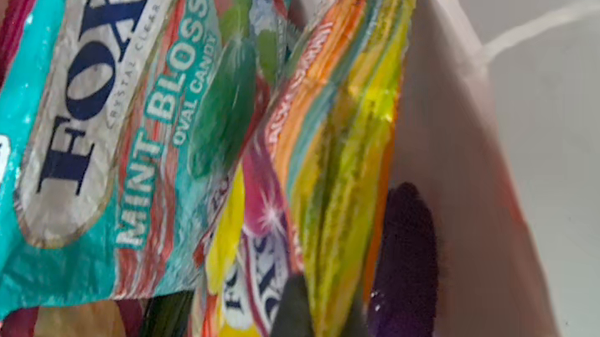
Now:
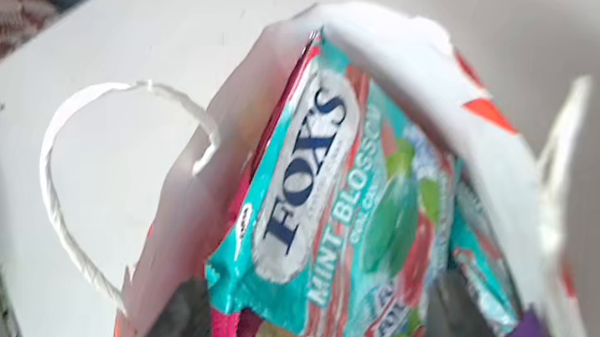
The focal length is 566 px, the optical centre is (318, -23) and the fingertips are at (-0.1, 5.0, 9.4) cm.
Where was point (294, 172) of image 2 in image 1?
[83, 68]
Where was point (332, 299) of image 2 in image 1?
[151, 232]
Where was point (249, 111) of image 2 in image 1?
out of view
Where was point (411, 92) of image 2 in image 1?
out of view
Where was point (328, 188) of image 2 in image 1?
[138, 78]
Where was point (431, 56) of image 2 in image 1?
out of view
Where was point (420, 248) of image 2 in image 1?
[256, 124]
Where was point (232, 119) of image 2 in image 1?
out of view
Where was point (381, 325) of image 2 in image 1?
[214, 232]
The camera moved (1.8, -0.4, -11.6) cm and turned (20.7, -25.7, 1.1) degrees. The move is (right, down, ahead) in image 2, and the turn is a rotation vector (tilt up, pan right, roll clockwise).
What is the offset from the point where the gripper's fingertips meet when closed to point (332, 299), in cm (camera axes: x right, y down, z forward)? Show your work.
In image 1: (151, 232)
Lens distortion: small
Without the rotation = (151, 232) rotated by (-20.7, 25.7, -1.1) degrees = (412, 530)
Parallax in y = 530 − 299 = 231 px
Pixels from centre = 530 − (-23) = 553 px
Depth = (focal length × move down − pixels from centre × move ahead) / parallax = (566 × (-0.4) − 553 × (-11.6)) / 231 = (-226.4 − (-6414.8)) / 231 = 6188.4 / 231 = 26.8 cm
Right of the camera ≈ 0.6 cm
Down from the camera ≈ 14.3 cm
From the fingertips = (right, down, depth) − fingertips = (0.6, 14.3, 26.8) − (-0.1, 5.0, 9.4) = (0.7, 9.3, 17.4) cm
Between the fingers? no
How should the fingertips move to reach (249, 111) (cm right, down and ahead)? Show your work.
In image 1: out of view, so can't triangulate
Depth ≈ 31.5 cm
Right of the camera ≈ -3.9 cm
Down from the camera ≈ 7.0 cm
From the fingertips = (right, down, depth) − fingertips = (-3.9, 7.0, 31.5) − (-0.1, 5.0, 9.4) = (-3.8, 2.0, 22.1) cm
Between the fingers? no
